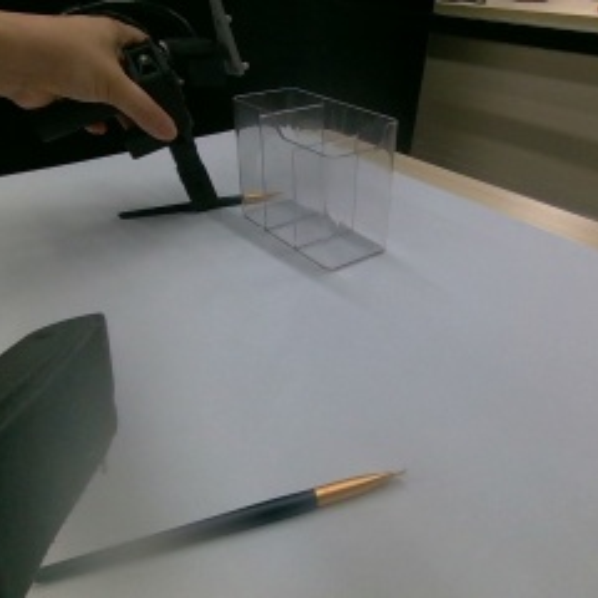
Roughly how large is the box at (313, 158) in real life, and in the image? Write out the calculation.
True size ≈ 13.1 cm
Endpoints: (305, 259), (319, 95)
Apparent size = √((319 − 305)² + (259 − 95)²) = 165 px
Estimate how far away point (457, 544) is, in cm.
21.3
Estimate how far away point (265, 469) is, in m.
0.244
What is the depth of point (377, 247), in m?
0.411
